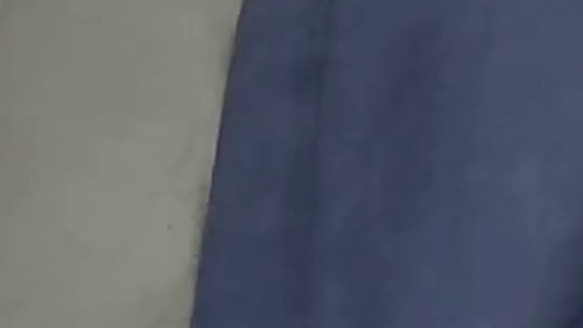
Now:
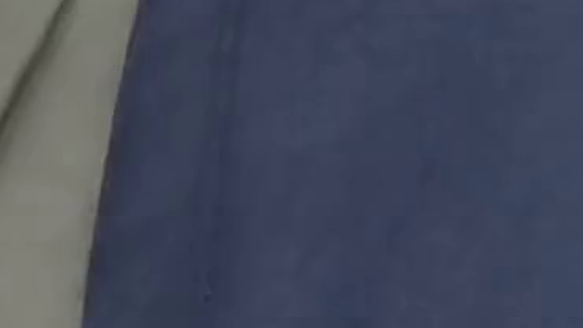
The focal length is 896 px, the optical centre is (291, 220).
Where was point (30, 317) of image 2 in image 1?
out of view
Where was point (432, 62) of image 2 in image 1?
out of view
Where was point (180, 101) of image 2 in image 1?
out of view
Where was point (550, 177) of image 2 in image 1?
out of view
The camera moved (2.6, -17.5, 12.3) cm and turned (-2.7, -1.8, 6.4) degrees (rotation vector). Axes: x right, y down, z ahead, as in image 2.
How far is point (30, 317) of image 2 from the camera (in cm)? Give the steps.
Same point in image 1: out of view, so can't triangulate
Depth by eye ≈ 12.7 cm
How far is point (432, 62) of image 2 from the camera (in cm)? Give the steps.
Same point in image 1: out of view, so can't triangulate
Depth by eye ≈ 15.3 cm
